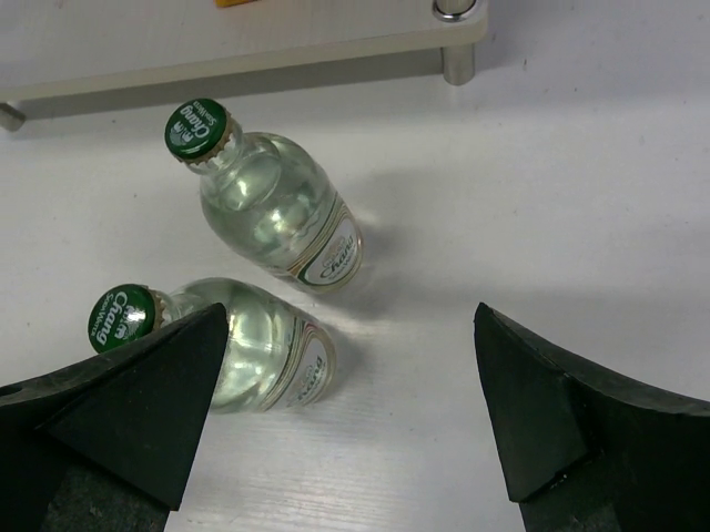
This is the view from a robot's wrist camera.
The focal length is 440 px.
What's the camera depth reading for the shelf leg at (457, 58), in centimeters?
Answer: 31.5 centimetres
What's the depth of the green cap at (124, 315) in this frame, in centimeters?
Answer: 14.9 centimetres
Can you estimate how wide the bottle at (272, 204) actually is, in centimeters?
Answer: 5.8 centimetres
